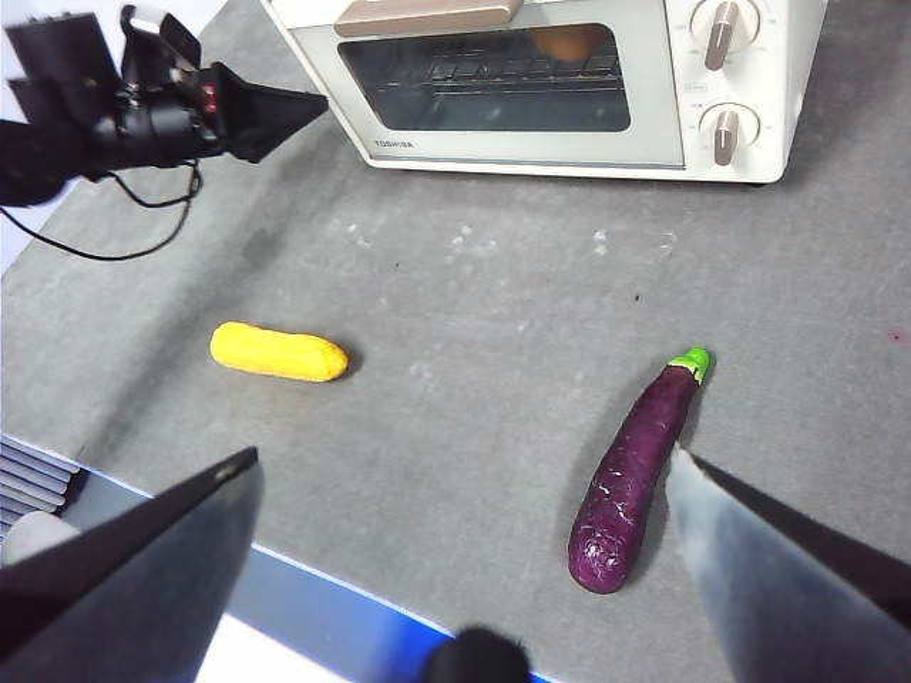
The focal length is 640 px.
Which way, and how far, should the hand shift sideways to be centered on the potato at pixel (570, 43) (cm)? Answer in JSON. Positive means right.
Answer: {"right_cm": 6.8}
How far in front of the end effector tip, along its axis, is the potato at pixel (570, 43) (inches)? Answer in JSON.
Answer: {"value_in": 13.5}
